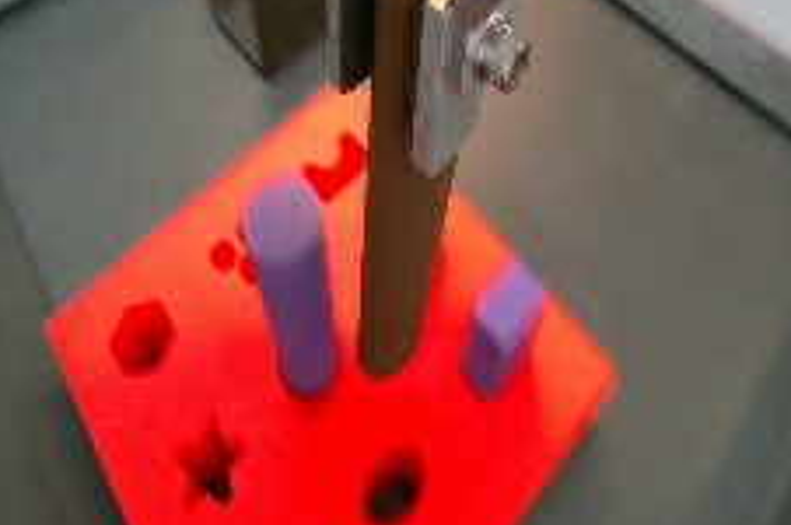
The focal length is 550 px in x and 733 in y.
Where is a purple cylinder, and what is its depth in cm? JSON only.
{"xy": [281, 225], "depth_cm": 22.0}
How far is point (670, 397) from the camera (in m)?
0.338
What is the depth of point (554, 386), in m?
0.292
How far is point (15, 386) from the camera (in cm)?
31.4
